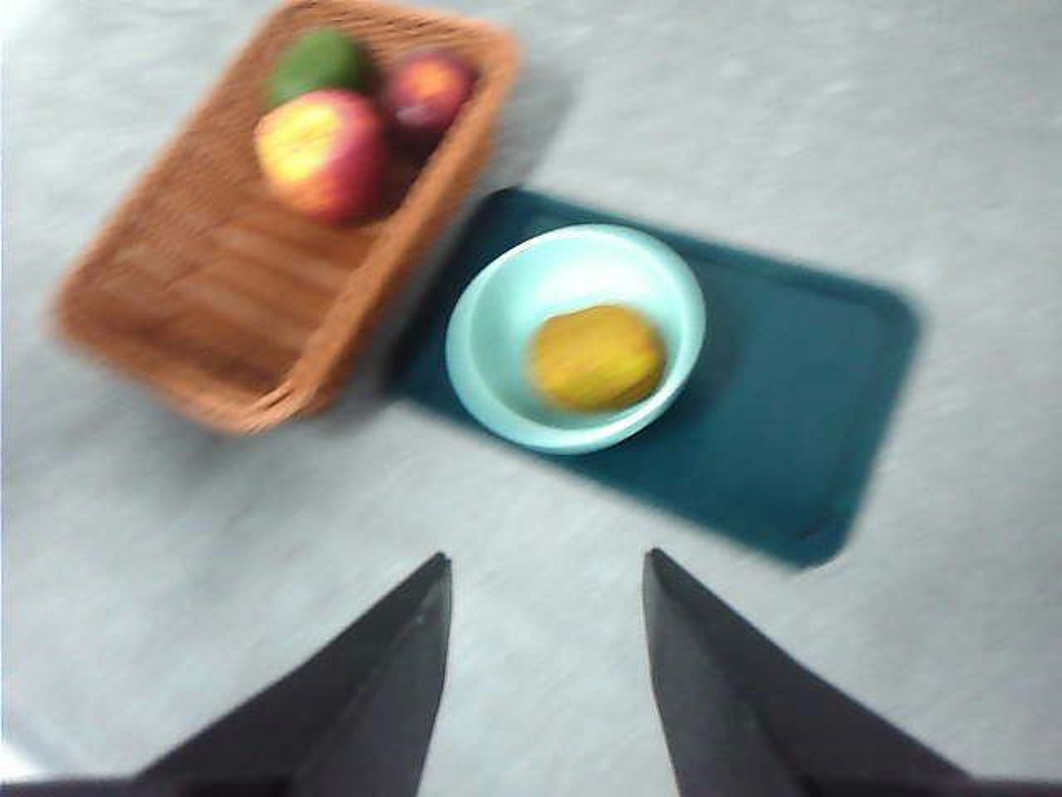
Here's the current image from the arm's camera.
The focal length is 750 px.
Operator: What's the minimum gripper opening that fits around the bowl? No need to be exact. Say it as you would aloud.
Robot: one hundred twenty-eight millimetres
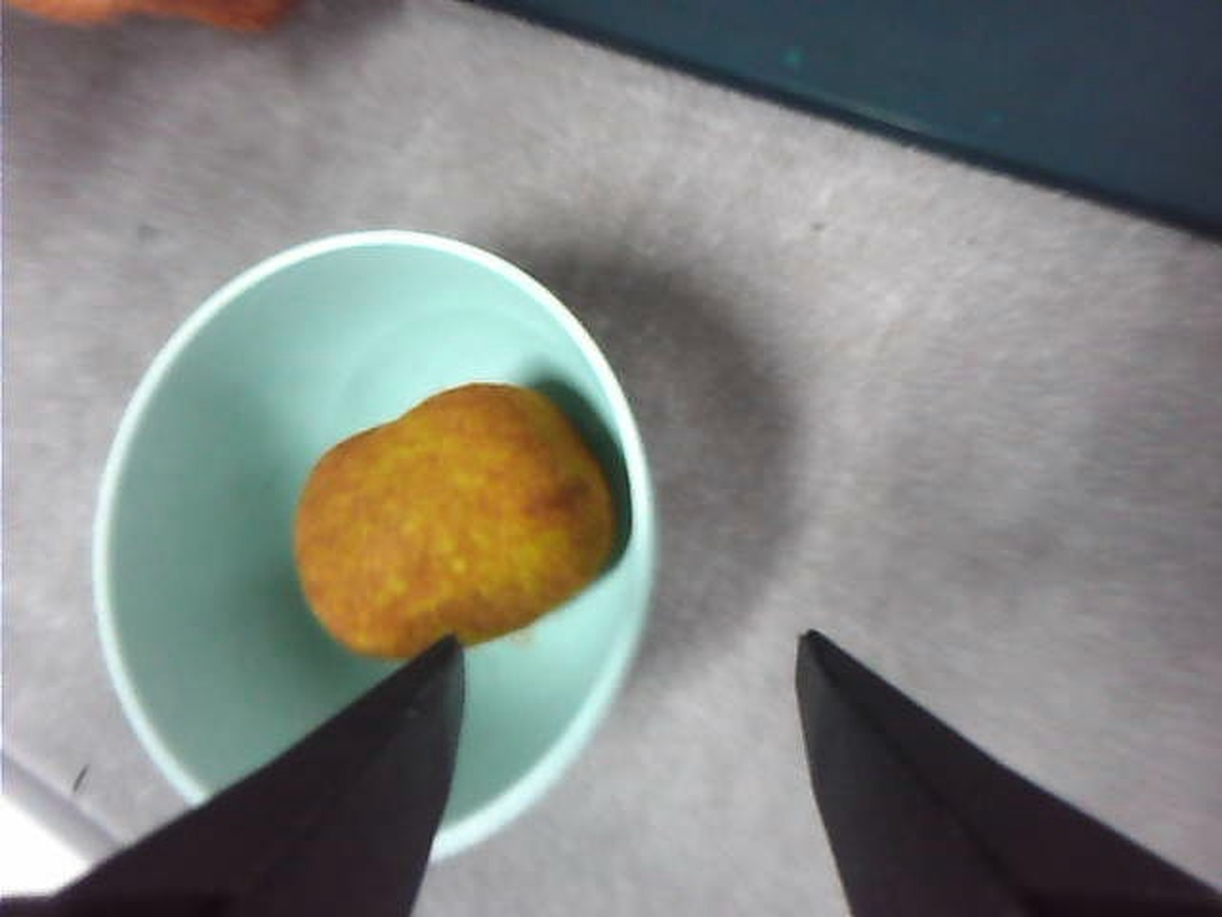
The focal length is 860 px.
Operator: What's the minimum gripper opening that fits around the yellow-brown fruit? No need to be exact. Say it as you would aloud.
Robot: sixty-nine millimetres
